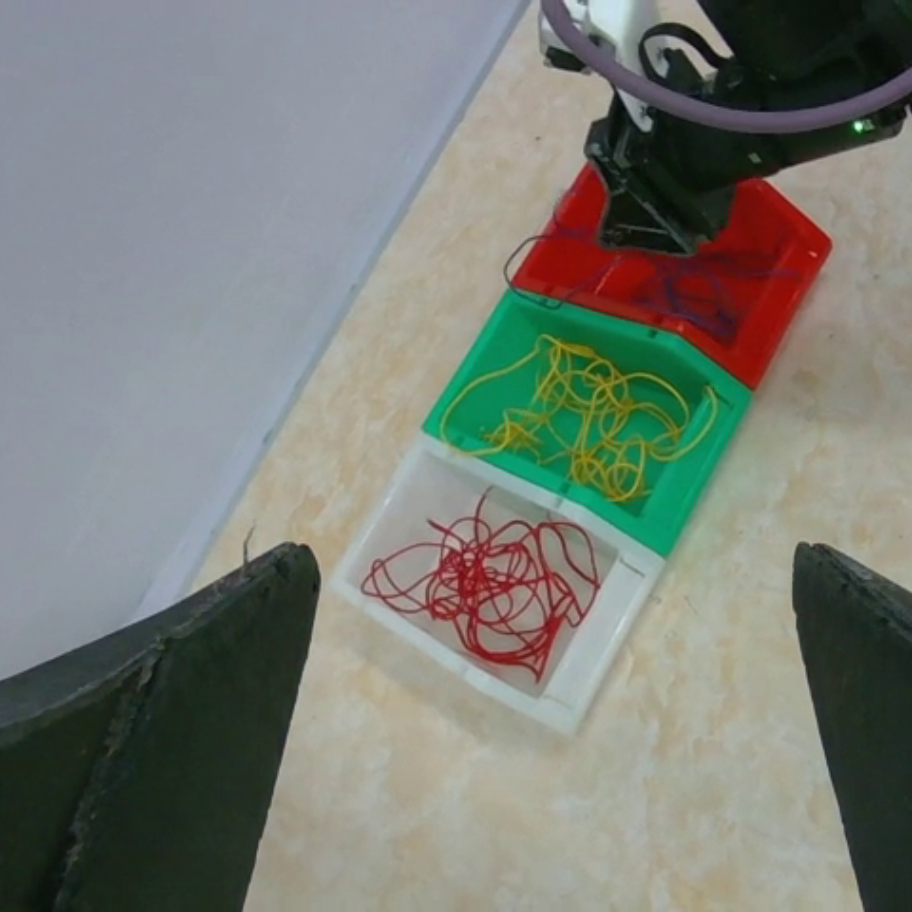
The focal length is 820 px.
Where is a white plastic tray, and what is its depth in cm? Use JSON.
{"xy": [445, 479], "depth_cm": 56.3}
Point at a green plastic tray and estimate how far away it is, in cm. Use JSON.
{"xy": [646, 350], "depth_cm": 52.1}
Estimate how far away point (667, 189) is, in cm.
43.9
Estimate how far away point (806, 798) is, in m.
0.44
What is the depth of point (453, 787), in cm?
52.6
